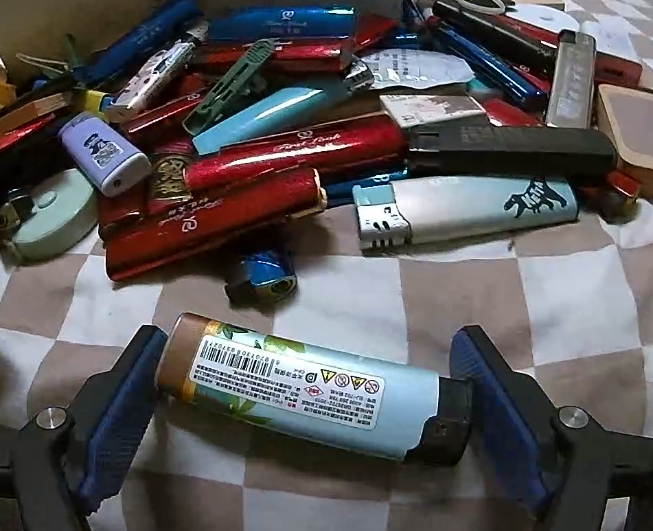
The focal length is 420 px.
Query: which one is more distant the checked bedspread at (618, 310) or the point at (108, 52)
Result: The point at (108, 52), it's more distant.
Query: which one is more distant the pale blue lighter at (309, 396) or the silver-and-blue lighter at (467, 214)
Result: The silver-and-blue lighter, it's more distant.
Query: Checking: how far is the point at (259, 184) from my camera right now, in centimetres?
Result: 13.4 centimetres or so.
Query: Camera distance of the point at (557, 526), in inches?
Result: Close to 2.0 inches.
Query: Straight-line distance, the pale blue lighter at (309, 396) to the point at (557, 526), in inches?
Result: Just about 2.5 inches.
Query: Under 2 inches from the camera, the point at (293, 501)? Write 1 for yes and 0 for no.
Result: 0
